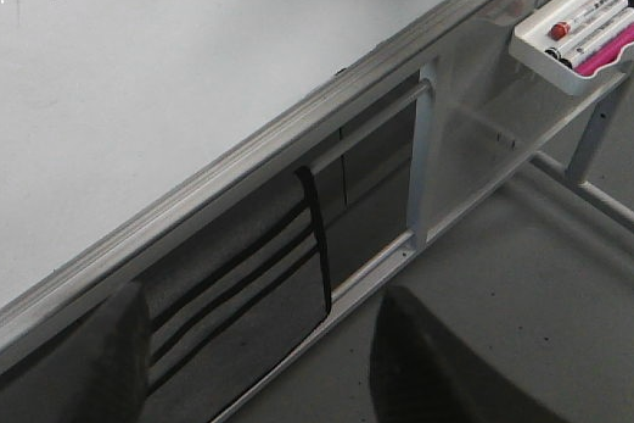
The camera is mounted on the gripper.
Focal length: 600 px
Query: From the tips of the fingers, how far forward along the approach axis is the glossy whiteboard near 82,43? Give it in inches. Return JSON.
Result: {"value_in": 8.3}
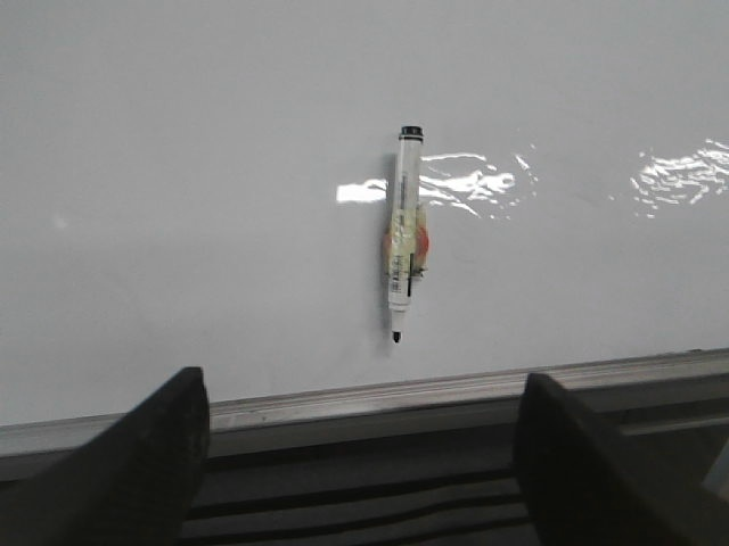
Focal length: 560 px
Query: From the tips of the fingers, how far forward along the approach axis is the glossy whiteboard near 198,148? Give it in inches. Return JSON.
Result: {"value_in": 10.1}
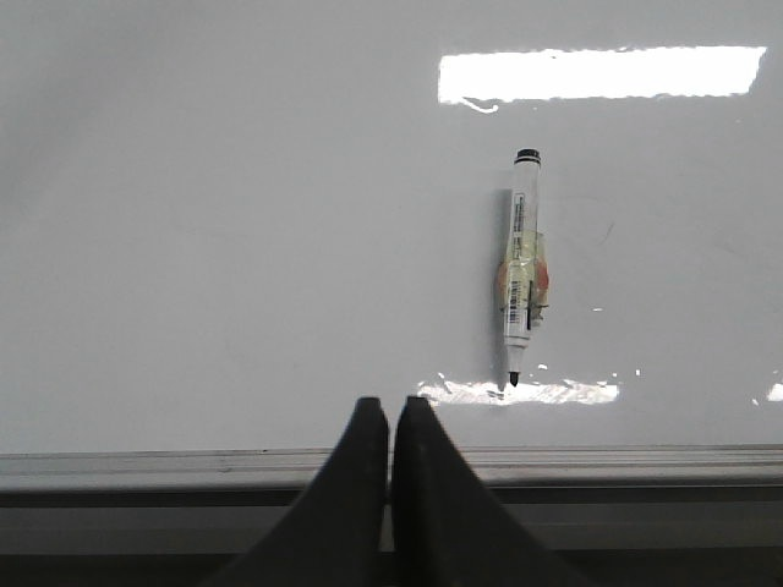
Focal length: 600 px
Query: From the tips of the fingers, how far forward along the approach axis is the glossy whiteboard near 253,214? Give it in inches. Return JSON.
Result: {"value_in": 10.2}
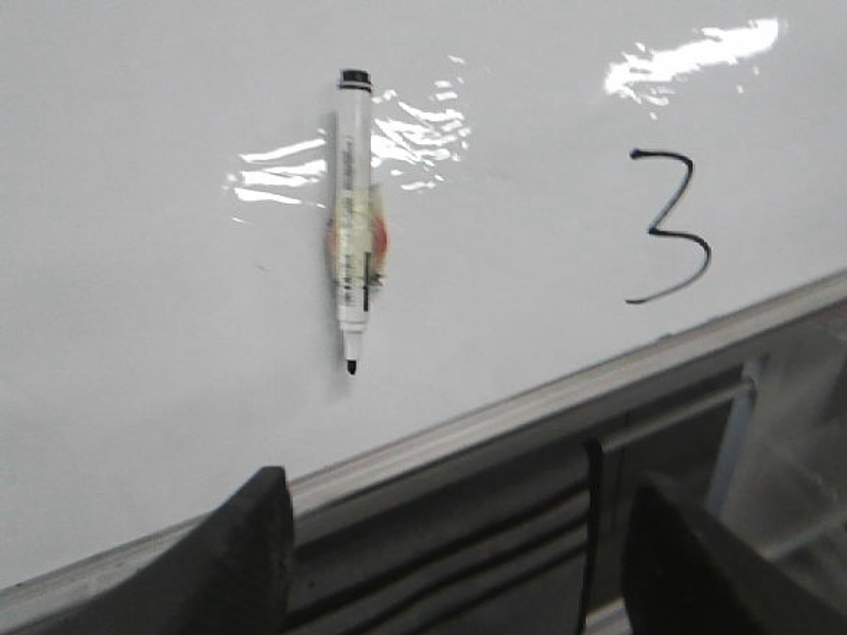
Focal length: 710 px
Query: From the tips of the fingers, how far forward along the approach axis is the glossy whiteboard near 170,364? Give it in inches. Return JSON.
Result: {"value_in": 8.0}
